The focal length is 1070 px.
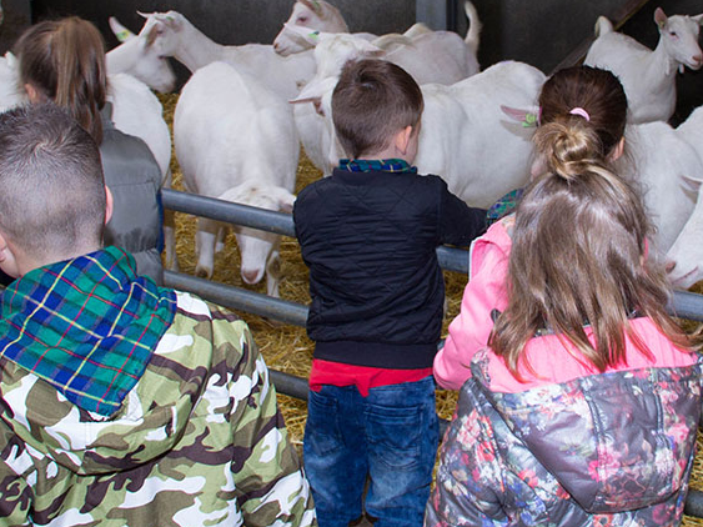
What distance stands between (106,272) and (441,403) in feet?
8.93

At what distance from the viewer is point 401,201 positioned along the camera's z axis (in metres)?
2.69

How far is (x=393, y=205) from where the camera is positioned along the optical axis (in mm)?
2686

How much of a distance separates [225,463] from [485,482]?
18.1 inches

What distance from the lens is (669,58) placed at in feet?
24.5

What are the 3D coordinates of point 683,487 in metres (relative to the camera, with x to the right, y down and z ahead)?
(0.61, 0.41, 2.02)

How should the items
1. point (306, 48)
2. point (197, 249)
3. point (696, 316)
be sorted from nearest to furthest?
1. point (696, 316)
2. point (197, 249)
3. point (306, 48)

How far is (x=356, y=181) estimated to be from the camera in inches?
107

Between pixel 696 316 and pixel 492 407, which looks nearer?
pixel 492 407

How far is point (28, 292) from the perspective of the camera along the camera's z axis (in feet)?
5.54

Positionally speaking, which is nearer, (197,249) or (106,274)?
(106,274)

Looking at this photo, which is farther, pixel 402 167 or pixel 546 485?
pixel 402 167

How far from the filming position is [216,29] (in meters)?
11.1

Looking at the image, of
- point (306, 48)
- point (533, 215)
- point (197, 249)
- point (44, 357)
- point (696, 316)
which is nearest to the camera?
point (44, 357)

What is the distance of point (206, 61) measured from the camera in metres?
8.40

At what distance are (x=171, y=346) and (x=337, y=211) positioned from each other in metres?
1.03

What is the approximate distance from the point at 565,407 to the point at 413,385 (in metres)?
0.97

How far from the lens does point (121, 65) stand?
7849 millimetres

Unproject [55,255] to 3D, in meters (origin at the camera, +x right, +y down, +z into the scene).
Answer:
(-0.50, -0.01, 1.77)

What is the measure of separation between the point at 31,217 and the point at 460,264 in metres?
1.53

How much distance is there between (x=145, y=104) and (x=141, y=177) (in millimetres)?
2549

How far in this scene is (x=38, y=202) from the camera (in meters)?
1.75

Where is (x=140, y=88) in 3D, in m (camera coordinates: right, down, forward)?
(-1.11, -0.92, 5.52)
